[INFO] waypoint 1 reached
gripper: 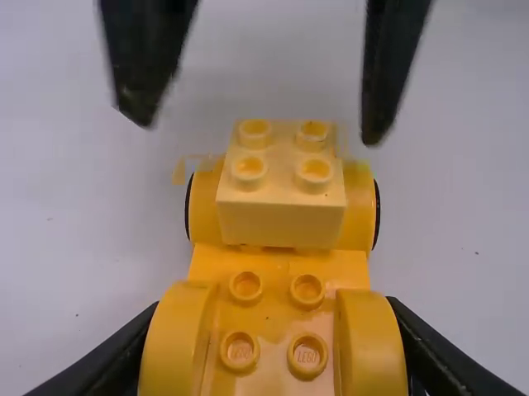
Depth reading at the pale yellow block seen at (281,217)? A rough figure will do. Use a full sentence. Seen from the camera, the pale yellow block seen at (281,217) lies at a depth of 8 centimetres.
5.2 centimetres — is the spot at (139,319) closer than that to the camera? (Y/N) N
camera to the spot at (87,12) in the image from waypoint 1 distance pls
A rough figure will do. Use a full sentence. Measured from the camera, the spot at (87,12) in the image from waypoint 1 is 24 centimetres away.
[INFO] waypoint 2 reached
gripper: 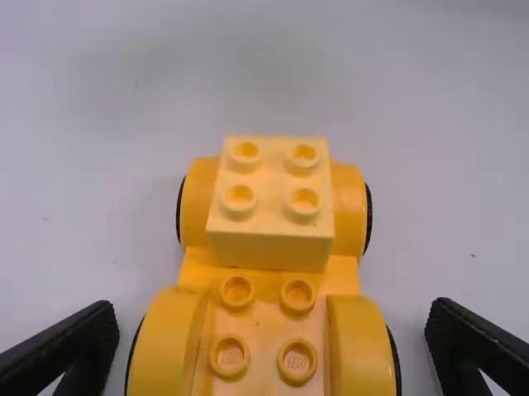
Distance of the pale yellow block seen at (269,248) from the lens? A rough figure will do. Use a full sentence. Measured from the camera, the pale yellow block seen at (269,248) is 9 centimetres away.
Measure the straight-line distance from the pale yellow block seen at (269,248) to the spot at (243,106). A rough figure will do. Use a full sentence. From the pale yellow block seen at (269,248) to the spot at (243,106) it is 11 centimetres.
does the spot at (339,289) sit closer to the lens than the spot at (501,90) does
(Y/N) Y
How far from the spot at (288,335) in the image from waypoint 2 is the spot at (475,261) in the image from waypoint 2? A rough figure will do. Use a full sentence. The distance separating the spot at (475,261) in the image from waypoint 2 and the spot at (288,335) in the image from waypoint 2 is roughly 8 centimetres.
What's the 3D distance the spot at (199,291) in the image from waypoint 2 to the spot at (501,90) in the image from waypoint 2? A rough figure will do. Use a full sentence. Measured point to point, the spot at (199,291) in the image from waypoint 2 and the spot at (501,90) in the image from waypoint 2 are 21 centimetres apart.
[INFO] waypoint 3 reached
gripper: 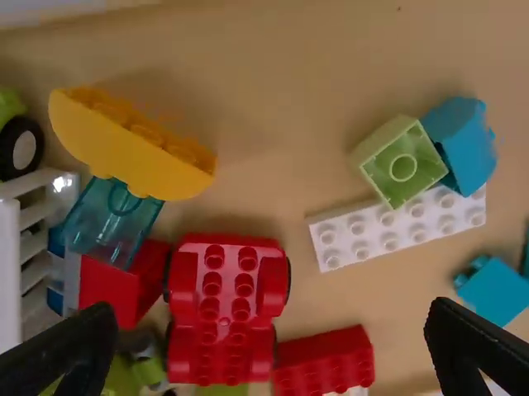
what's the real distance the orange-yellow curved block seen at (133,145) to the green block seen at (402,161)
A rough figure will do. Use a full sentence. Between the orange-yellow curved block seen at (133,145) and the green block seen at (402,161), the distance is 12 centimetres.
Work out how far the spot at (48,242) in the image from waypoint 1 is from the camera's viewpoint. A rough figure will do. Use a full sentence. In camera coordinates, the spot at (48,242) in the image from waypoint 1 has a depth of 12 centimetres.
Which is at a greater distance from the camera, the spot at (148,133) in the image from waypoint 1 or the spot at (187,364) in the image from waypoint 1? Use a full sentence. Checking the spot at (148,133) in the image from waypoint 1 against the spot at (187,364) in the image from waypoint 1, the farther from the camera turns out to be the spot at (148,133) in the image from waypoint 1.
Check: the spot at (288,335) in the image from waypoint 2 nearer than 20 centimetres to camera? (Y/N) Y
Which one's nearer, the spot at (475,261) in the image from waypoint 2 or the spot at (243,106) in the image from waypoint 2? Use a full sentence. Of the two, the spot at (475,261) in the image from waypoint 2 and the spot at (243,106) in the image from waypoint 2, the one nearest the camera is the spot at (475,261) in the image from waypoint 2.
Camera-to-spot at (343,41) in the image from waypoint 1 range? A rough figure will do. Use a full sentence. The z-distance from the camera to the spot at (343,41) in the image from waypoint 1 is 22 centimetres.
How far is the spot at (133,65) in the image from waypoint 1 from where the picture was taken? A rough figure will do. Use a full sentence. The z-distance from the camera to the spot at (133,65) in the image from waypoint 1 is 7 centimetres.
